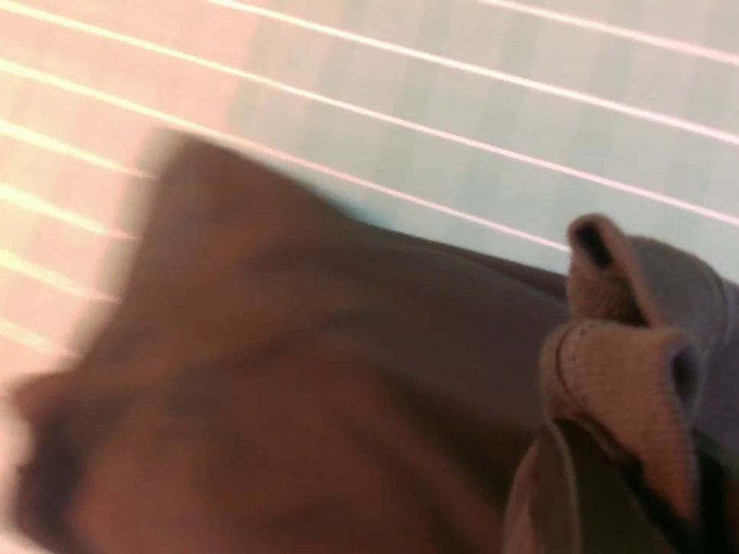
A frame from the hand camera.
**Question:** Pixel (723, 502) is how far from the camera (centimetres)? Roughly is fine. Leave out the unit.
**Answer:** 9

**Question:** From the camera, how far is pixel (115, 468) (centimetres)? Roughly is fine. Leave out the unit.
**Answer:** 36

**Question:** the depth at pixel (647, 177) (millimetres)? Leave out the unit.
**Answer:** 345

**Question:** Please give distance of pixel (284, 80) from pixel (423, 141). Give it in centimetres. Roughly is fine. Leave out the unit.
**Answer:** 9

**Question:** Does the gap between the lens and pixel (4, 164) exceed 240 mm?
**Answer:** yes

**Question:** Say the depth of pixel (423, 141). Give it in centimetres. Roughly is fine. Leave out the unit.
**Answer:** 37

